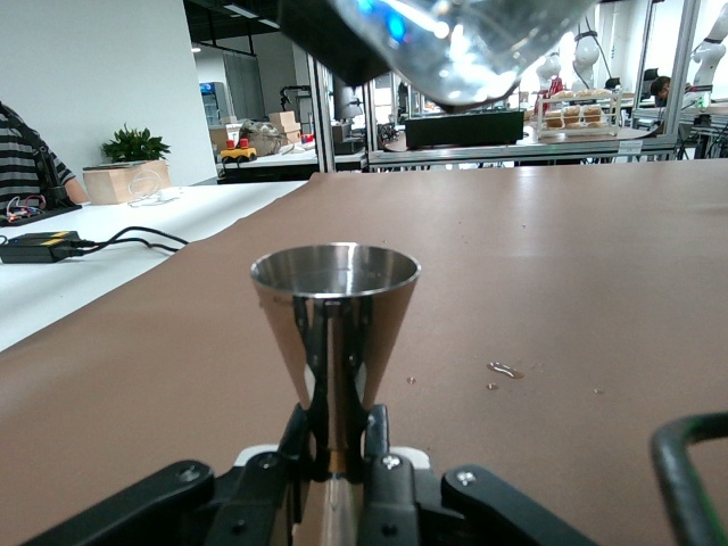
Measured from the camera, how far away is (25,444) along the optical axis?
296mm

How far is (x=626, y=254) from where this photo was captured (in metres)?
0.540

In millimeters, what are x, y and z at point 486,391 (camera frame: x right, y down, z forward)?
(84, 81, 312)

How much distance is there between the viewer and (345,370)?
4.34 inches

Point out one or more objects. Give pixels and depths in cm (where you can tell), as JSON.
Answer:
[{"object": "metal hourglass cup", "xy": [336, 330], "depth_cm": 10.3}, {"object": "glass cup", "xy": [478, 47]}]

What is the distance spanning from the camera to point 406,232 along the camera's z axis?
710mm

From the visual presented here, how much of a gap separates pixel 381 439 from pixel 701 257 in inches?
21.54

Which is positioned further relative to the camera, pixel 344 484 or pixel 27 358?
pixel 27 358

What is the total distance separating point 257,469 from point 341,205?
847 mm

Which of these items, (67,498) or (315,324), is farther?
(67,498)

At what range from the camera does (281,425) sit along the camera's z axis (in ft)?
0.967

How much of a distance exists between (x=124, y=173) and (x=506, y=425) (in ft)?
4.281

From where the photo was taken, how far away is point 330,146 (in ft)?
4.357

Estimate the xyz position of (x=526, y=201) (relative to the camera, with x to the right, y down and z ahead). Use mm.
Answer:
(303, -145, 841)

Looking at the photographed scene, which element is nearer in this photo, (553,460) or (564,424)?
(553,460)

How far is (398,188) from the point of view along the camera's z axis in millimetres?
1072

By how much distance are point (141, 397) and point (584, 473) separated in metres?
0.308

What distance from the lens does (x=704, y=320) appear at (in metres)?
0.380
